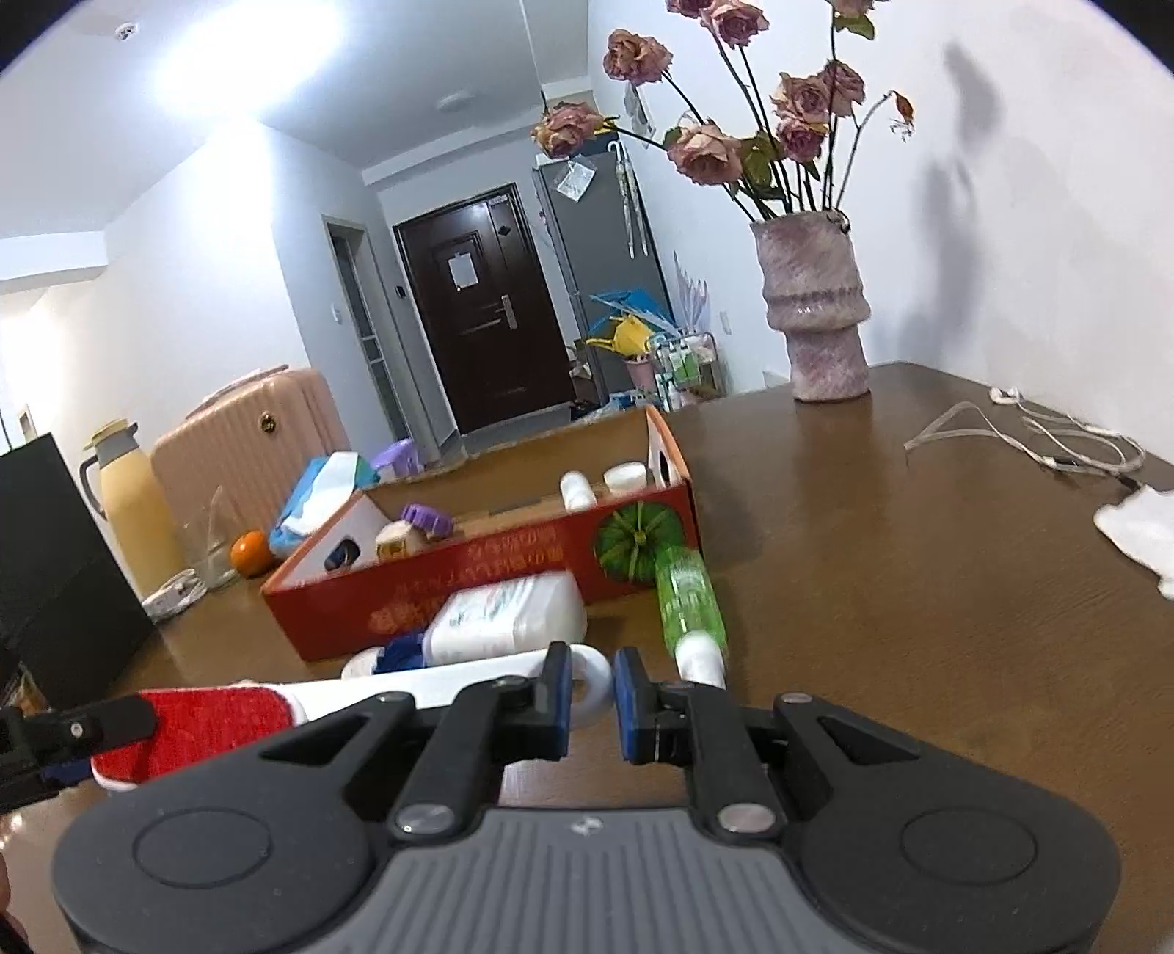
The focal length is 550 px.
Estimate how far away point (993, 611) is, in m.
0.234
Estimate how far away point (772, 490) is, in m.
0.445
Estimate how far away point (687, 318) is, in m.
2.548
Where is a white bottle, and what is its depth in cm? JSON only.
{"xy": [523, 614], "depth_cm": 29.1}
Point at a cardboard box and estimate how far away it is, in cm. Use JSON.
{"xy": [503, 498], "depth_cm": 56.5}
